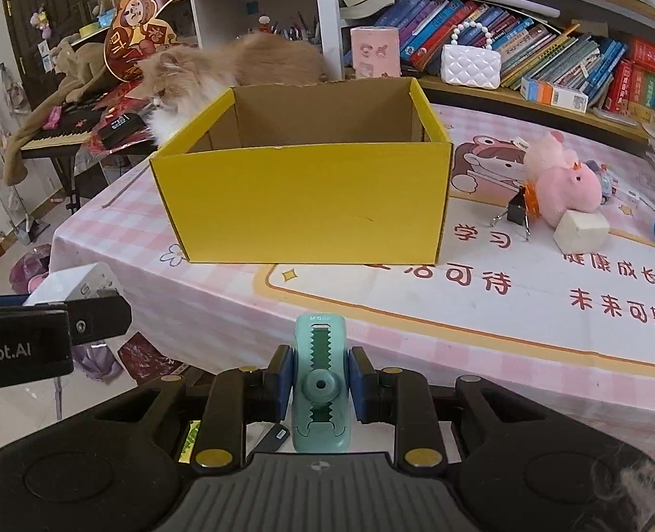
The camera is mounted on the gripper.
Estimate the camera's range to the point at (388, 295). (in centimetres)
29.2 cm
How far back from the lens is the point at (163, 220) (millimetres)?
403 mm
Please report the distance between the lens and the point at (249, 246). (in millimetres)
319 mm
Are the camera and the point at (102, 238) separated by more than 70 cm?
No
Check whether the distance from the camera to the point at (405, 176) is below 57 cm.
Yes
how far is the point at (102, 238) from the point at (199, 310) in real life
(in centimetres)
19.0 cm
